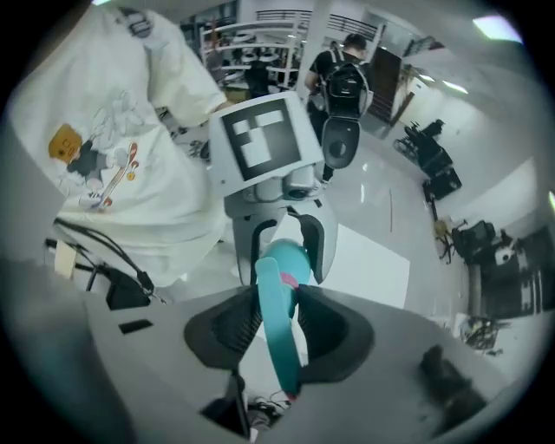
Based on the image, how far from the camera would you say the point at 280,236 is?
60.5 centimetres

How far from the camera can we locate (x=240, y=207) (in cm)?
11.9

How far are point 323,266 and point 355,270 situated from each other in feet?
1.88

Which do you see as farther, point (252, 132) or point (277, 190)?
point (277, 190)

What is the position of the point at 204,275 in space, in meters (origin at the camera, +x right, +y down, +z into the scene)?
(-0.825, 0.568, 1.236)

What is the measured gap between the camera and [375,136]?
2.37 metres

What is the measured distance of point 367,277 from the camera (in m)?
0.56

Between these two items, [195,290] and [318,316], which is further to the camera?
[195,290]

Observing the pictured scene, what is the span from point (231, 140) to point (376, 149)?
362.3cm

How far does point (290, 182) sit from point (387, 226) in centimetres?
226.4

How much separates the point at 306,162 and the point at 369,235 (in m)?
1.96

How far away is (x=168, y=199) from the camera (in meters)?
0.21

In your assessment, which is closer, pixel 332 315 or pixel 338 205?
pixel 332 315

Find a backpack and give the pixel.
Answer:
(348, 79)

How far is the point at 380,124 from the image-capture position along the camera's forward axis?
106.76 inches

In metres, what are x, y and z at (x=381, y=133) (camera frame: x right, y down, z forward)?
(2.655, -2.355, 2.504)

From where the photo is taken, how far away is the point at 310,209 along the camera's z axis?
13.0 cm

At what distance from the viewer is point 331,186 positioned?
6.136 ft
